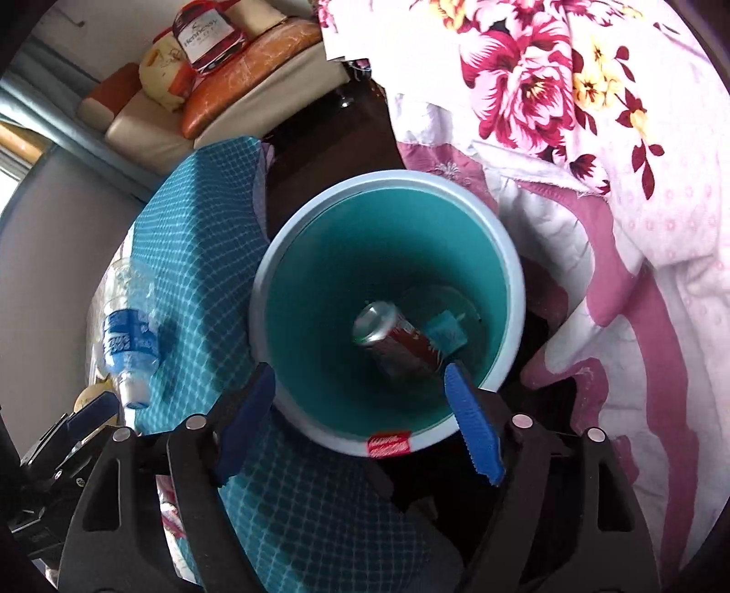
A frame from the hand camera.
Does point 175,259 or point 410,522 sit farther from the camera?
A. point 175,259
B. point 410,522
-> A. point 175,259
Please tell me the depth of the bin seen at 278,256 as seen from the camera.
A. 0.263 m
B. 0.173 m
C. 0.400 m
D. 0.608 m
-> A. 0.263 m
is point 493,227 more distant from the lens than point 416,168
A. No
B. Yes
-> A. No
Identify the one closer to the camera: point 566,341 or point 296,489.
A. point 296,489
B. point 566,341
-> A. point 296,489
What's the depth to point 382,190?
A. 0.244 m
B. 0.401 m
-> A. 0.244 m
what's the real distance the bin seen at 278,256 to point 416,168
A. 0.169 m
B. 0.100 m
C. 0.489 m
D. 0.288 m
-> D. 0.288 m
